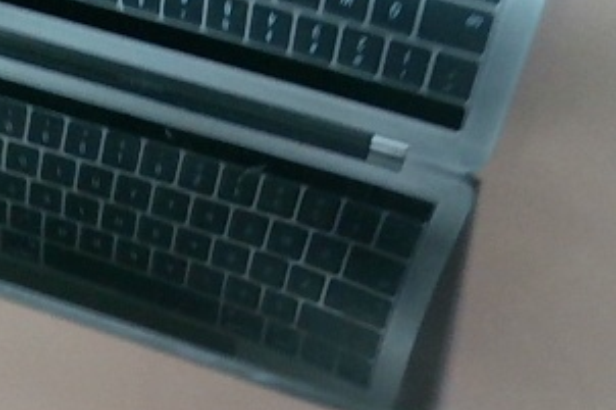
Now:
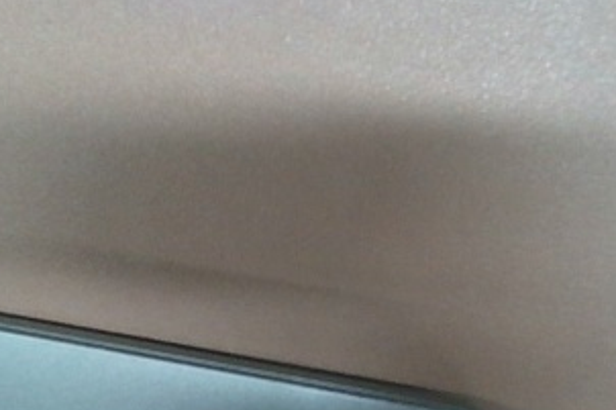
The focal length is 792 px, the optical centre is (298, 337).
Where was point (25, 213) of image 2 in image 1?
out of view
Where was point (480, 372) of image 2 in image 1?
out of view
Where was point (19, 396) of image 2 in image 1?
out of view
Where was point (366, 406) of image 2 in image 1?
out of view
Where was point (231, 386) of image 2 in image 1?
out of view
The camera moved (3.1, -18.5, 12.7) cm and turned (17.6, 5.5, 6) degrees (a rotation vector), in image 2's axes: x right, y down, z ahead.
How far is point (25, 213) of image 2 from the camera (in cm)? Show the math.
Same point in image 1: out of view, so can't triangulate
Depth ~ 15.7 cm
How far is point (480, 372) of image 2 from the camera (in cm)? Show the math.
Same point in image 1: out of view, so can't triangulate
Depth ~ 15.3 cm
